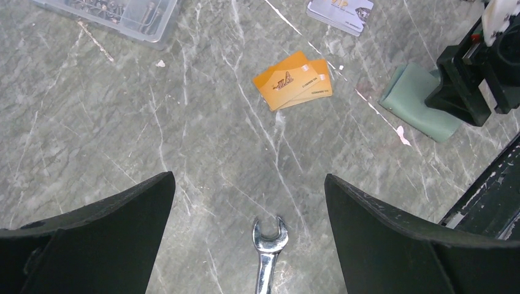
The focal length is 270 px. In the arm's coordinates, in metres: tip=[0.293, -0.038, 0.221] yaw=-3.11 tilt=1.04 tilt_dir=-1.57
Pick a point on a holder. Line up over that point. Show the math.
Holder: pixel (423, 101)
Spot straight below the gripper: (248, 185)
Error right in the image ≈ 0.247 m
Error up in the image ≈ 0.119 m
Image right, in the arm's axes = (cos(yaw), sin(yaw)) = (cos(-3.11), sin(-3.11)) = (-1.000, -0.032)
Image up, in the arm's axes = (-sin(yaw), cos(yaw)) = (0.032, -1.000)
Move = error right · image right + error up · image up = 0.247 · (-1.000, -0.032) + 0.119 · (0.032, -1.000) = (-0.243, -0.127) m
New position = tip + move = (0.293, -0.038) + (-0.243, -0.127) = (0.050, -0.165) m
Distance to move = √((-0.243)² + (-0.127)²) = 0.274 m
Lined up before the move (within 0.02 m)? 0.274 ≥ 0.02, so no
